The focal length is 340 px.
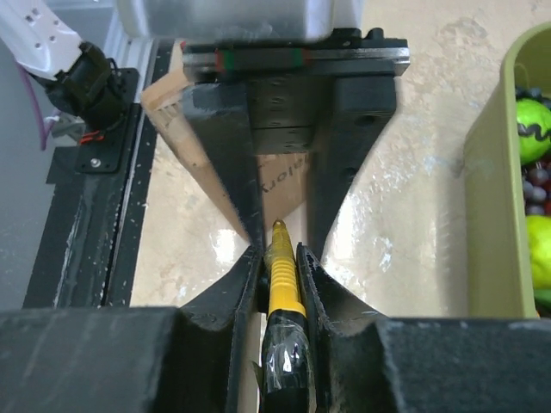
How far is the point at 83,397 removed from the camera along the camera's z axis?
2.9cm

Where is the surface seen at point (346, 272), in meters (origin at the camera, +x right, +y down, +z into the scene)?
(0.085, 0.080, 0.447)

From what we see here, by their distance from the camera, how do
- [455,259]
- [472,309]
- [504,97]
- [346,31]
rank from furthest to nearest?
[455,259]
[472,309]
[504,97]
[346,31]

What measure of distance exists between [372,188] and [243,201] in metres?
0.360

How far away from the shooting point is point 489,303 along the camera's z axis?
1.119 feet

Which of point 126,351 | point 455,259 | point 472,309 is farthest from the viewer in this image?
point 455,259

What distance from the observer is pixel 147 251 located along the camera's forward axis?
0.482m

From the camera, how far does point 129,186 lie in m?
0.521

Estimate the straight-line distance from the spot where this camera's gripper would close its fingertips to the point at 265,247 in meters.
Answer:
0.027

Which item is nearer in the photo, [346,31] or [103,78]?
[346,31]

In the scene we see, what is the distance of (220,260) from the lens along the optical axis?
1.535ft

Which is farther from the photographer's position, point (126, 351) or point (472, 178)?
point (472, 178)

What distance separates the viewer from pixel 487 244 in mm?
356

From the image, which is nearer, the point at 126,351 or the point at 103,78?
the point at 126,351

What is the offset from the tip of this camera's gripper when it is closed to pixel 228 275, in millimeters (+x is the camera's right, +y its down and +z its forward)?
(-16, 3, -41)

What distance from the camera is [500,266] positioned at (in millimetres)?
318

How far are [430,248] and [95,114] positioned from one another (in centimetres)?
52.0

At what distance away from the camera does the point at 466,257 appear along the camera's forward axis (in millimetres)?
437

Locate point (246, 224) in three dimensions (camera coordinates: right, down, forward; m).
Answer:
(-0.017, 0.006, 0.164)

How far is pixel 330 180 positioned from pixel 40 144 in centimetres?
59.0

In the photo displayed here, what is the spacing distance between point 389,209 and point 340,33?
1.261 ft

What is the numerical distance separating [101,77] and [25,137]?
0.703 ft

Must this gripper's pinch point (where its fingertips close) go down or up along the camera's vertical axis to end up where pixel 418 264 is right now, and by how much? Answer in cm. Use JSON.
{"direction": "down", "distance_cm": 5.1}

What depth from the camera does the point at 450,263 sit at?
43.8cm

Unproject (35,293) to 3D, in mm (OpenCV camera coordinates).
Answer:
(-345, 115, 468)

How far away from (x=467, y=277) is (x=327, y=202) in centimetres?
35.5

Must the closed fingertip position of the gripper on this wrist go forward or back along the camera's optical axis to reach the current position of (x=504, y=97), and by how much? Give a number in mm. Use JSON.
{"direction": "forward", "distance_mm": 179}
